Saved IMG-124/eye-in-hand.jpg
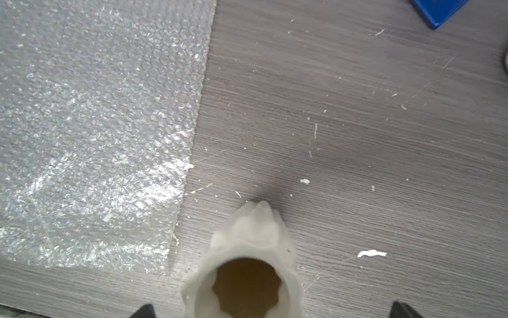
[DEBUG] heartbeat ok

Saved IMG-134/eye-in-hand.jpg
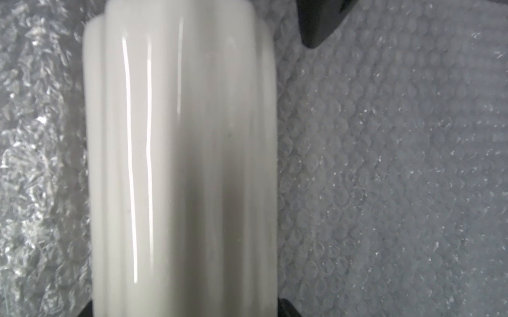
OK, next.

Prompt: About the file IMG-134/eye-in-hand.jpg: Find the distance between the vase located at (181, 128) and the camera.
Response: Around 0.062 m.

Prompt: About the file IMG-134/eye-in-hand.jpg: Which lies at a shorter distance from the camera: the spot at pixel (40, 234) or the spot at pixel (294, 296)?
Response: The spot at pixel (40, 234).

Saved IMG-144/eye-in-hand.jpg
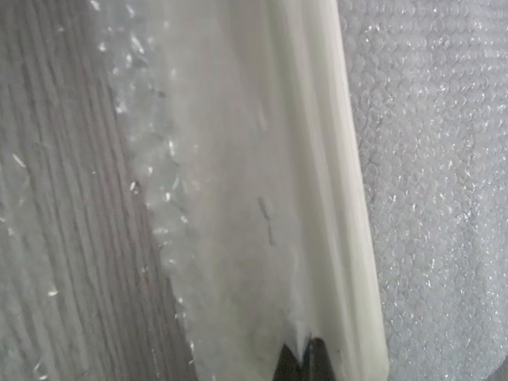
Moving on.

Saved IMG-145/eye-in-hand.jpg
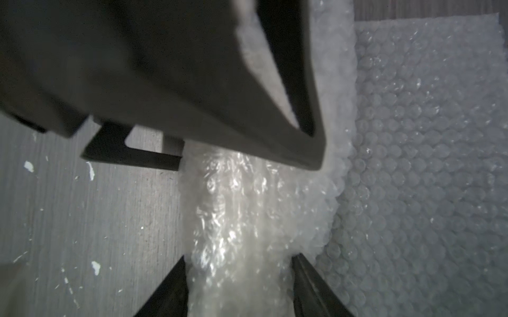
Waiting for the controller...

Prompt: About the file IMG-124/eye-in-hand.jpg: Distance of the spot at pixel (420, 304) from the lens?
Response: Around 0.250 m.

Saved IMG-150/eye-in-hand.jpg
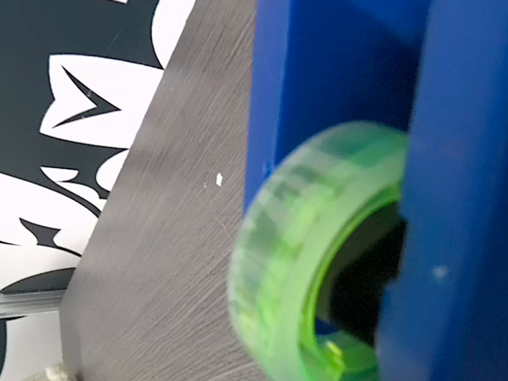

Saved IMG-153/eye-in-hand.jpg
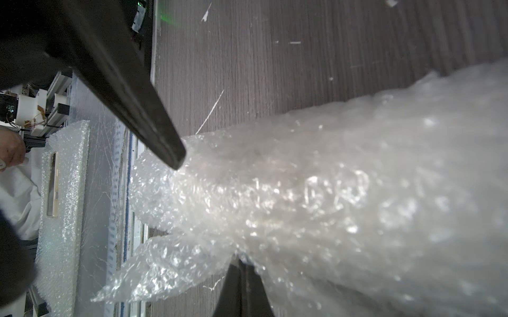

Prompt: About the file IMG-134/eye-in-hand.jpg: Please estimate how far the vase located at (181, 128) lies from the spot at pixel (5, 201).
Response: Around 0.089 m.

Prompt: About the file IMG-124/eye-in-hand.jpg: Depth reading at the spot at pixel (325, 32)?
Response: Around 0.285 m.

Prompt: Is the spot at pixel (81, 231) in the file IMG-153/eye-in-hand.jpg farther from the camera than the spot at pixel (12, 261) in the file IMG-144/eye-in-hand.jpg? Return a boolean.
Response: True

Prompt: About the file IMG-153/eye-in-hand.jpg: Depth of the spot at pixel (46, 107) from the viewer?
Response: Around 0.673 m.

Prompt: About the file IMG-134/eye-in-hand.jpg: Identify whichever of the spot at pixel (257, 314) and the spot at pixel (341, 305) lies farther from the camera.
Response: The spot at pixel (341, 305).

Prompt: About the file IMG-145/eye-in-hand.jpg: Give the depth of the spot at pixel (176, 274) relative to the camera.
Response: Around 0.077 m.

